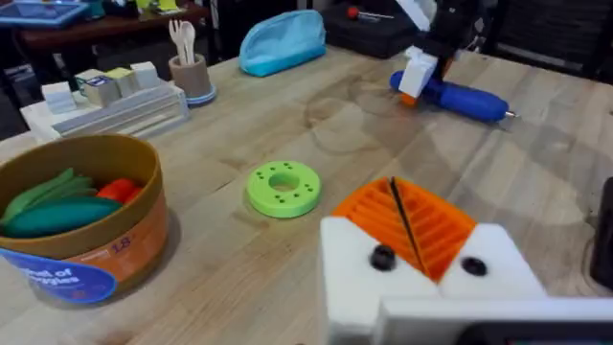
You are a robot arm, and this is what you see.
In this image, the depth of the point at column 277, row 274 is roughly 0.337 m.
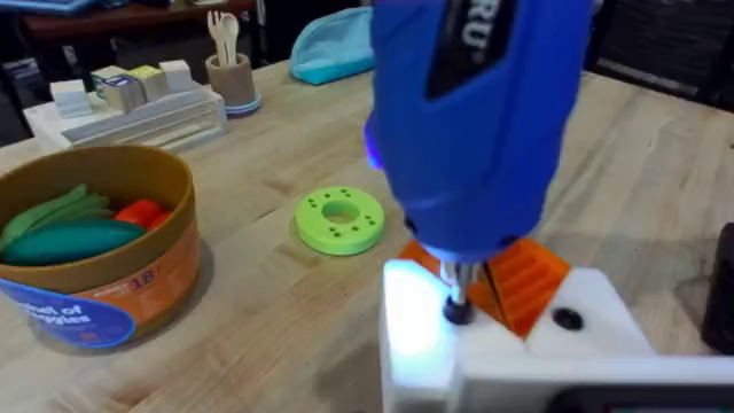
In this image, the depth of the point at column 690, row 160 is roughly 0.584 m.
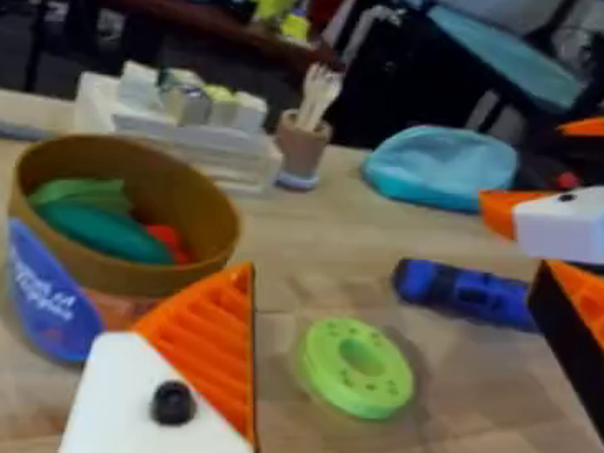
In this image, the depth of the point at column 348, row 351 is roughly 0.471 m.
